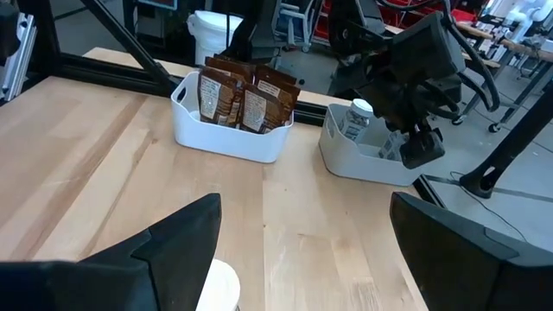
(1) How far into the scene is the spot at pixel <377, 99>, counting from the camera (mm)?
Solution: approx. 390 millimetres
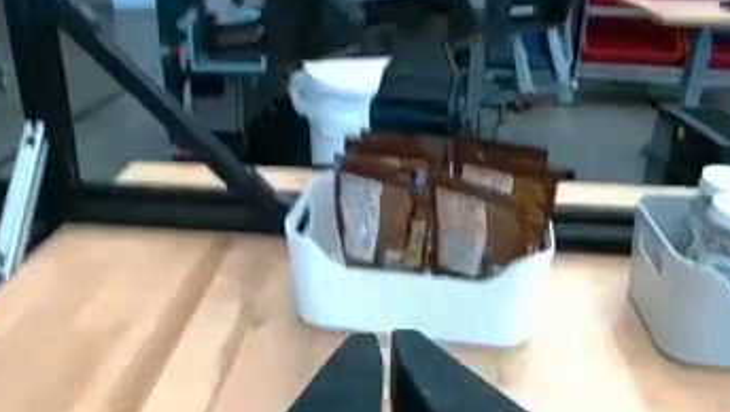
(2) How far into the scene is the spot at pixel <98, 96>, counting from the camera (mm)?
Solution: approx. 3949 millimetres
